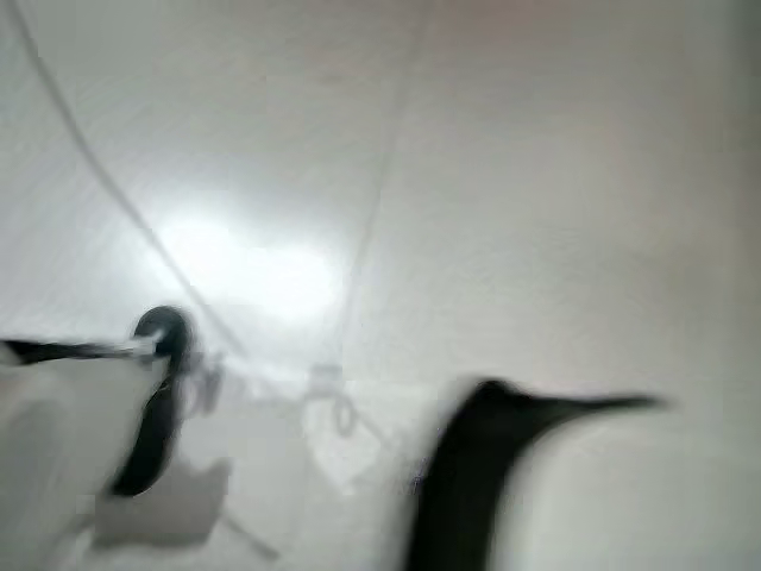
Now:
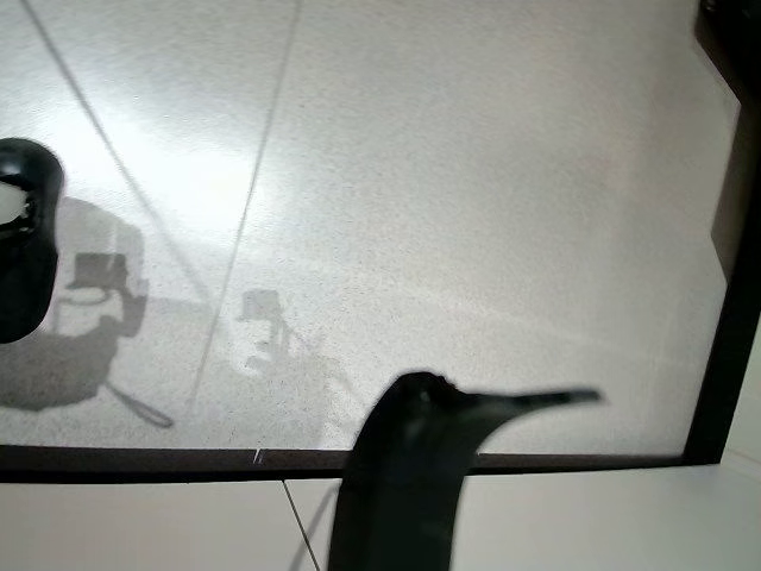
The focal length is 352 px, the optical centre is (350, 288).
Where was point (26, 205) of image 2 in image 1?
moved
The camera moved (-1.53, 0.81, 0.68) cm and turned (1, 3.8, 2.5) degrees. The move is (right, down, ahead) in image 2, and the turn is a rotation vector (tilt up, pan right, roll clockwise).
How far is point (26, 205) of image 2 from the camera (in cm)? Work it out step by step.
Same point in image 1: it moved, so can't triangulate
Depth: about 22.3 cm
